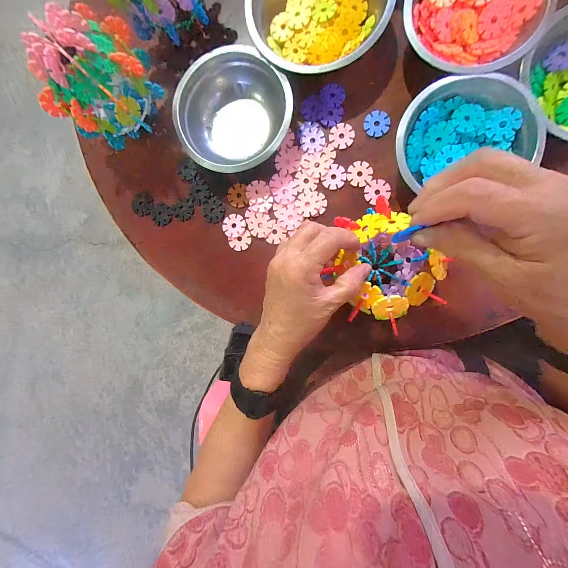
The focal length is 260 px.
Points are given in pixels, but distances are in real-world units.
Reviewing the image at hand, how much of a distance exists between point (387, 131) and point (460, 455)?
13.58 inches

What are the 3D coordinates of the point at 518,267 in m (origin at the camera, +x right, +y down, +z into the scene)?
(0.131, -0.009, 0.147)

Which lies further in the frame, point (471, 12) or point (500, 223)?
point (471, 12)

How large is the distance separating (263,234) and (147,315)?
0.787 metres

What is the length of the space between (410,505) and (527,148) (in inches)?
14.08

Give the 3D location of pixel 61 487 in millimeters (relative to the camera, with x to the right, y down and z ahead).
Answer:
(-876, 801, 1039)

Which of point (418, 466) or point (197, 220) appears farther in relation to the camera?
point (197, 220)

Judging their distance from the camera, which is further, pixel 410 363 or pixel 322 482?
pixel 410 363

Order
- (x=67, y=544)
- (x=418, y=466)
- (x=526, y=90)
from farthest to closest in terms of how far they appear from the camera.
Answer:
(x=67, y=544) > (x=526, y=90) > (x=418, y=466)

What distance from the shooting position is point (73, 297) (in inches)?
39.35

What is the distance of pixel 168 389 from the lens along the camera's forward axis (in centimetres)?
95.3

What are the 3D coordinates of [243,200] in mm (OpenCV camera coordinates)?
(-55, -113, 358)

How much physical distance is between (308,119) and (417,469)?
1.258 feet

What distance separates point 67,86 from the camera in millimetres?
274

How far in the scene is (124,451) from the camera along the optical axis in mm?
961

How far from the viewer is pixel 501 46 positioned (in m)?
0.296

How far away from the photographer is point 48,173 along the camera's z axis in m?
1.023

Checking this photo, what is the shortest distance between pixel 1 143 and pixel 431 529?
1571mm

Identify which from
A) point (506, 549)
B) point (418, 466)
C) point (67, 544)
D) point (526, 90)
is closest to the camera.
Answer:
point (506, 549)

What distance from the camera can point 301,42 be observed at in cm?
32.9

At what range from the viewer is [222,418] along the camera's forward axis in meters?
0.263

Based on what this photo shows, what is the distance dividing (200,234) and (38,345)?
42.93 inches

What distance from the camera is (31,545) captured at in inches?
43.31
